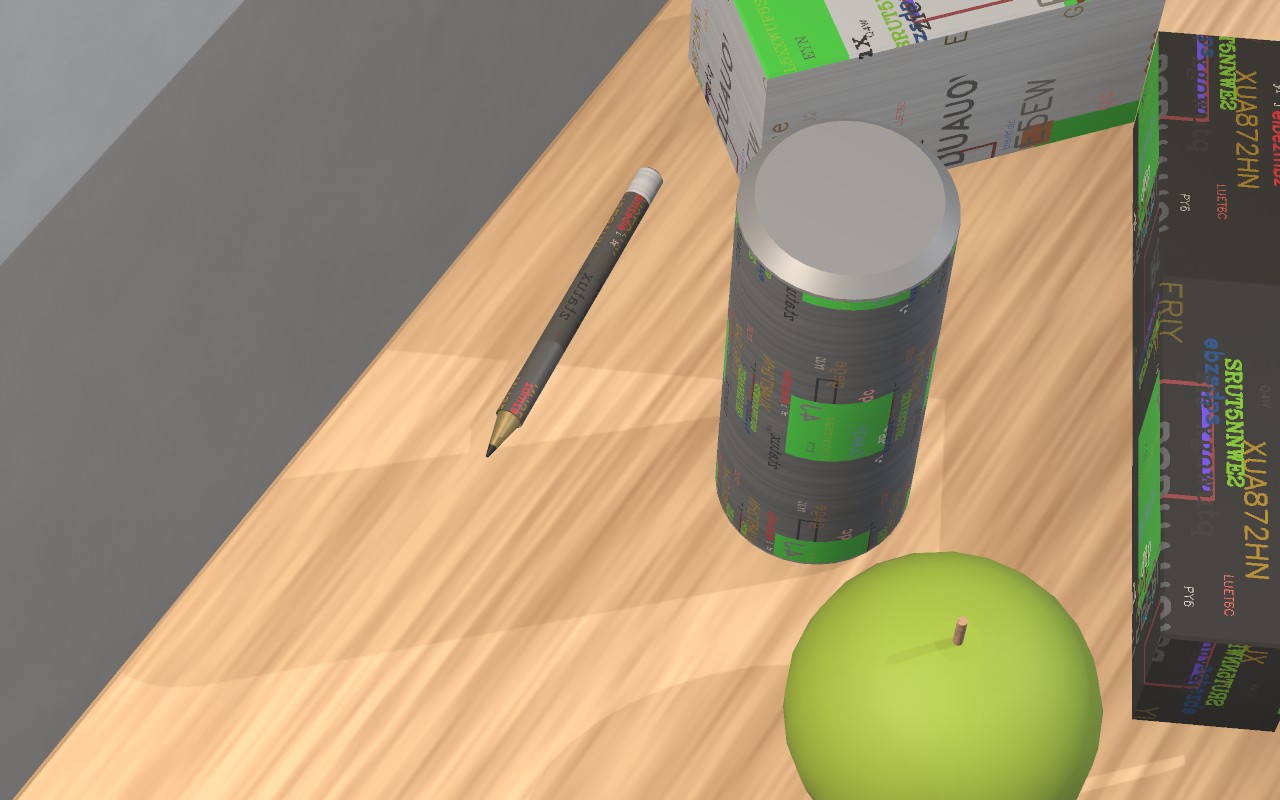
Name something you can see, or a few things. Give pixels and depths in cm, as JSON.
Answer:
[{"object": "box", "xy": [1207, 384], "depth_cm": 77.9}]

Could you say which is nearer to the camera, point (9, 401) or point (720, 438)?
point (720, 438)

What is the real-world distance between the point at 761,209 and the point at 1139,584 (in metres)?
0.163

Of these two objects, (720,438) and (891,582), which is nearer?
(891,582)

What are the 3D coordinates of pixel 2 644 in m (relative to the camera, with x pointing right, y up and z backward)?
(-0.292, -0.112, -1.368)

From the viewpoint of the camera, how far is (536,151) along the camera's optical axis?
1.669 meters

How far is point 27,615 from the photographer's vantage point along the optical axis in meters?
1.377

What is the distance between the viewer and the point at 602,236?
84.9cm

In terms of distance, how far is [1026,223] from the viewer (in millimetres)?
864

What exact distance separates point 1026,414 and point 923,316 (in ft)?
0.418

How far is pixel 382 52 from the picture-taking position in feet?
4.667

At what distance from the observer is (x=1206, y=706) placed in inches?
30.25

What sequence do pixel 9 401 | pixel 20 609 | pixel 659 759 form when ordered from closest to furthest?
pixel 659 759 < pixel 9 401 < pixel 20 609

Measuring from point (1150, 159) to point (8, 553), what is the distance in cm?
66.4

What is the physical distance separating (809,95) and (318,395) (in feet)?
2.539

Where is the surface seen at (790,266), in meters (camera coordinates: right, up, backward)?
(0.035, 0.031, -0.692)

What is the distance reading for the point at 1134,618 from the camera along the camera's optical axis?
2.590 ft

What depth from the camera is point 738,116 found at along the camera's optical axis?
0.850m
